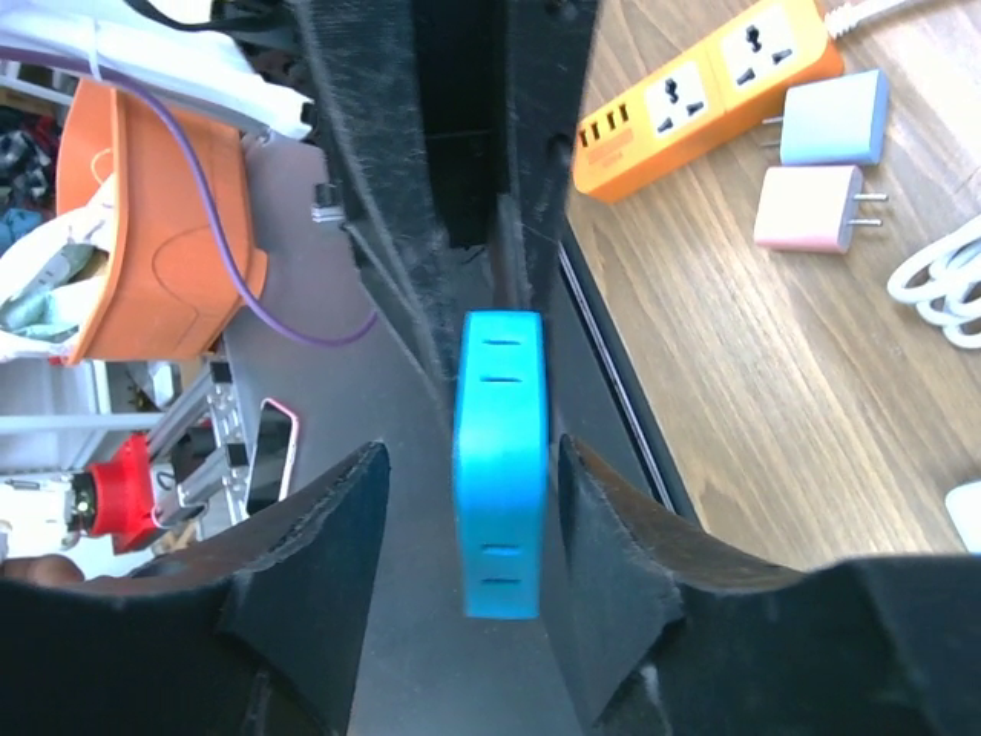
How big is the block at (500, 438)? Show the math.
Real span ≈ 7.1 cm
Edges: (500, 310), (500, 618)
Span in the image = 618 − 310 = 308 px
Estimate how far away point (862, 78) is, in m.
0.292
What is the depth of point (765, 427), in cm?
34.3
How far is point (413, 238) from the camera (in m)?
0.148
